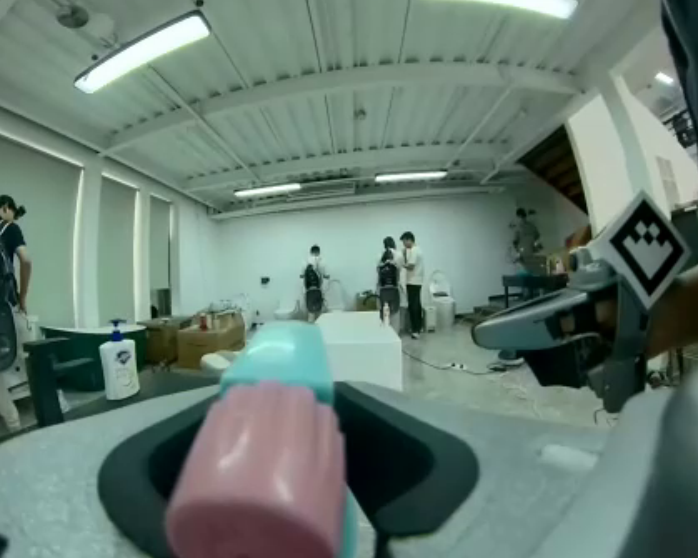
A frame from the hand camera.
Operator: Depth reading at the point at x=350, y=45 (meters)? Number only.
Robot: 1.66
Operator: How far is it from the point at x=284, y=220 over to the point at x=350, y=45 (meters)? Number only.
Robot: 3.81
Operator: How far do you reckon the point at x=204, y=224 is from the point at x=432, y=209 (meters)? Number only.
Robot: 4.85
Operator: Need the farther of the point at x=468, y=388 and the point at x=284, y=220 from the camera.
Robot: point at x=284, y=220
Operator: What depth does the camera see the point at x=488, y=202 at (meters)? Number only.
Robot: 5.38
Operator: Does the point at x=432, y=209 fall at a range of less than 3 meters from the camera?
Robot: Nope.
